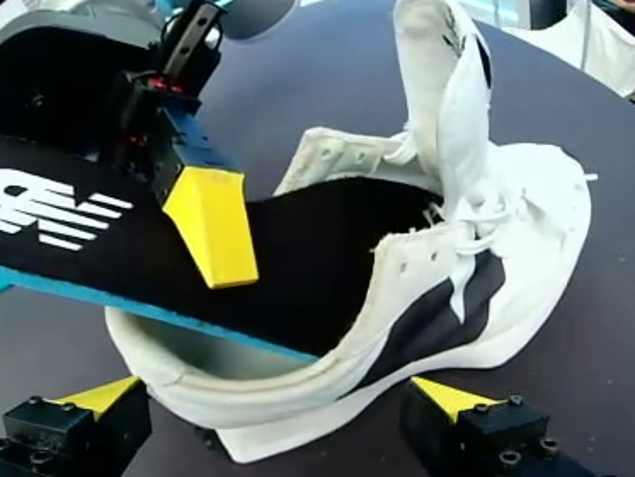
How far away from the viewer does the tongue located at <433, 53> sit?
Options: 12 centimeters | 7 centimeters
12 centimeters
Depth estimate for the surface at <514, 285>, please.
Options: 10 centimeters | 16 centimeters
16 centimeters
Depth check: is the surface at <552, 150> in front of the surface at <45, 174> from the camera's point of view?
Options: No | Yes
No
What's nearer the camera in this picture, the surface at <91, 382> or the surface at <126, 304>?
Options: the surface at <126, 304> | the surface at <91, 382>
the surface at <126, 304>
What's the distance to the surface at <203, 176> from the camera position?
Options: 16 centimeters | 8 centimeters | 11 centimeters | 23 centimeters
11 centimeters
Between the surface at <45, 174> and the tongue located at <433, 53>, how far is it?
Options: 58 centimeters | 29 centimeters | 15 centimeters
15 centimeters
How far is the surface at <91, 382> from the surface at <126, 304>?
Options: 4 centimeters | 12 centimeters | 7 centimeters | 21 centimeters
21 centimeters
